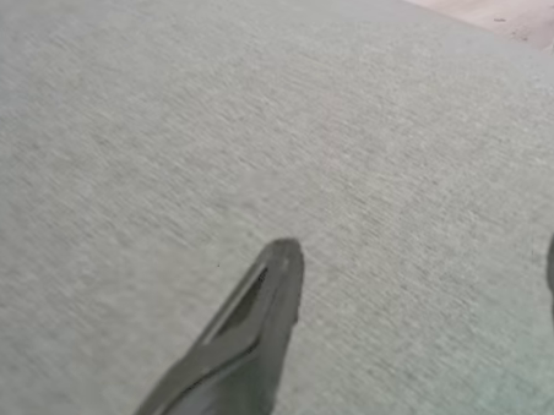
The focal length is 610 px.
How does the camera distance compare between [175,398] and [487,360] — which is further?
[487,360]

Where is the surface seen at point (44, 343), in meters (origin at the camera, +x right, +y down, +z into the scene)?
(-0.047, 0.028, 0.139)

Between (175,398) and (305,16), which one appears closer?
(175,398)

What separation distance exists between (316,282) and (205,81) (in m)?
0.11

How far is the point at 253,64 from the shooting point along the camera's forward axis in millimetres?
242

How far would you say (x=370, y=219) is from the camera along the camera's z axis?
0.531 feet

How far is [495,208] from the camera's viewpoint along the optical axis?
6.40 inches

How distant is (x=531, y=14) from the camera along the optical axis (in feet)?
4.34

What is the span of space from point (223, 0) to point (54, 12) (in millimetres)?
74

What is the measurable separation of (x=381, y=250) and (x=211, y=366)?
3.14 inches

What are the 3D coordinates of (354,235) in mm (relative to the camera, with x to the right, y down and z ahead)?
(20, 7, 157)

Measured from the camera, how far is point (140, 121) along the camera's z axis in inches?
8.14

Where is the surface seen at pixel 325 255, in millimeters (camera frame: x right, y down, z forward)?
(12, 12, 152)

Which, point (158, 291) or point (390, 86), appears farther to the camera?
point (390, 86)

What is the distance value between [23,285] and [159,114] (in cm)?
7.7

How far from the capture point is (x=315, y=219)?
163 mm

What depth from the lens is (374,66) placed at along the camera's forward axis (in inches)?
9.60

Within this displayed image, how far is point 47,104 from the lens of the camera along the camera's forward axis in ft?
0.71

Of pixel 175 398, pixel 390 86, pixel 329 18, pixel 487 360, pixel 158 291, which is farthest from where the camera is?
pixel 329 18

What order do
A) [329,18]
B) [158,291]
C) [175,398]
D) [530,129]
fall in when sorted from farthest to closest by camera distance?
[329,18] > [530,129] > [158,291] > [175,398]

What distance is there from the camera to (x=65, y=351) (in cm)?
13.7

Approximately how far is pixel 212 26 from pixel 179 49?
0.104 ft

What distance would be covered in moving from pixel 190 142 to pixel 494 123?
103 millimetres
